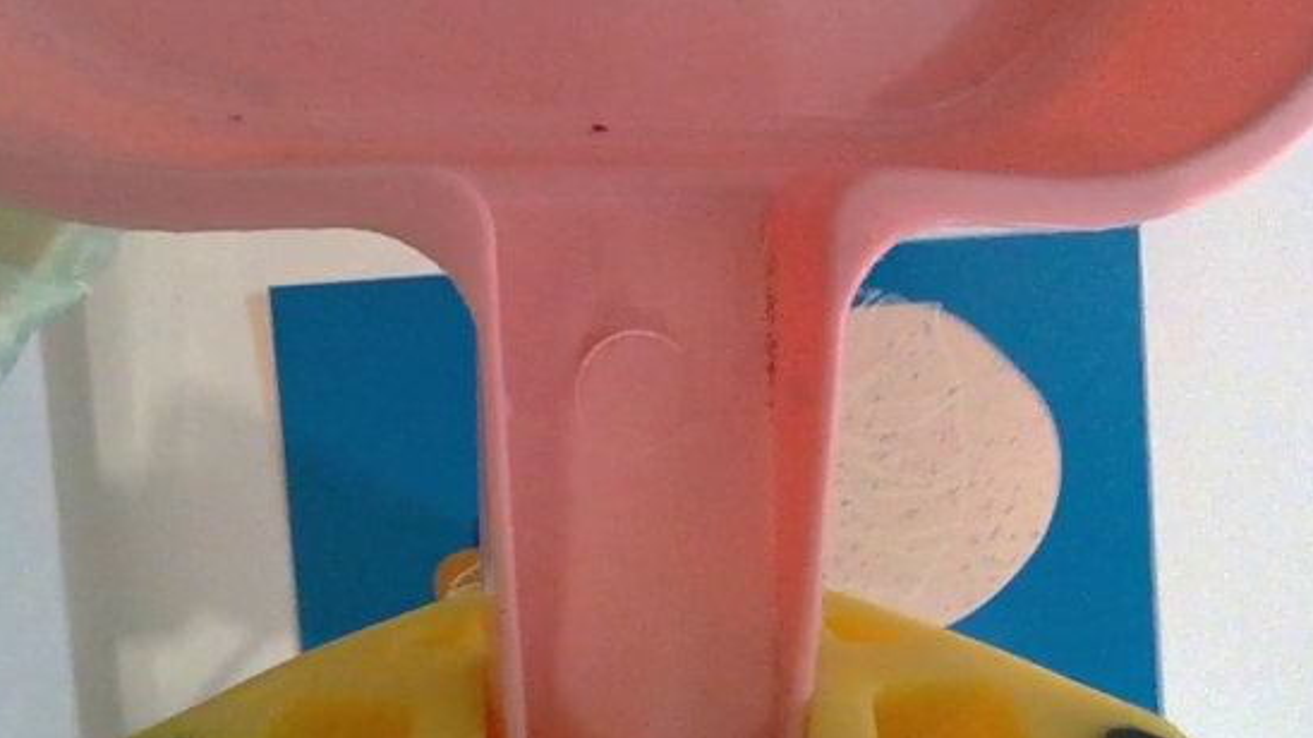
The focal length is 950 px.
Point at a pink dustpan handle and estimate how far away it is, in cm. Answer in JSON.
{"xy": [660, 327], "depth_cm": 6.9}
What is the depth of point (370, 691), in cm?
7.3
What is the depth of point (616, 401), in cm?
6.9
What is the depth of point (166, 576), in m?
0.690
